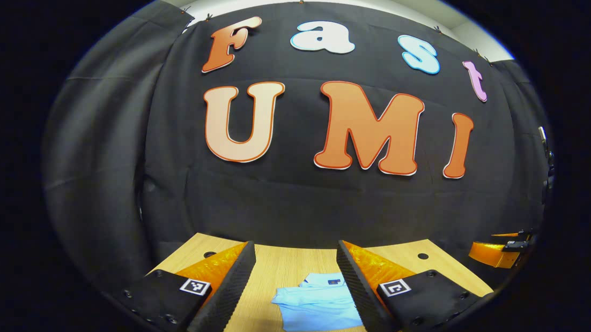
From the lens, the point at (x=186, y=150) is about 57 cm away.
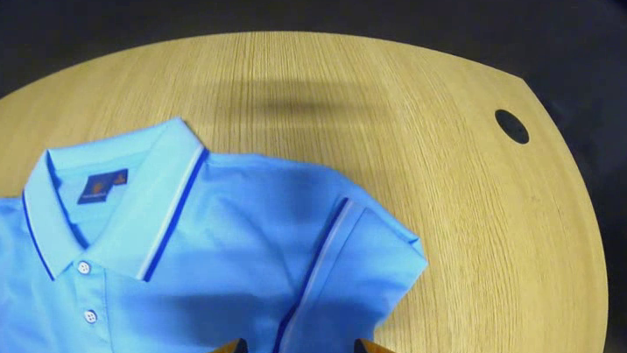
From the lens, the light blue polo shirt at (x=158, y=271) is about 14 cm away.
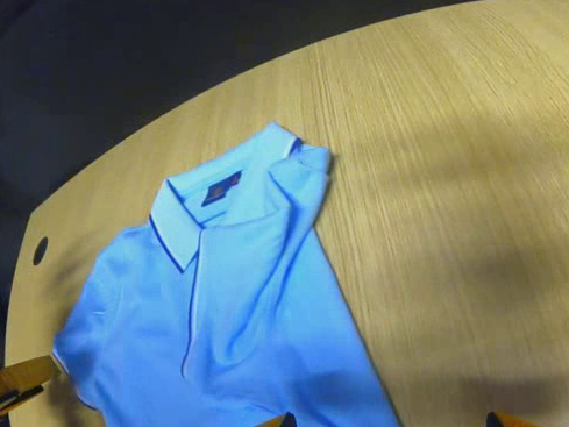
From the lens, the shirt at (x=221, y=337) is about 25 cm away.
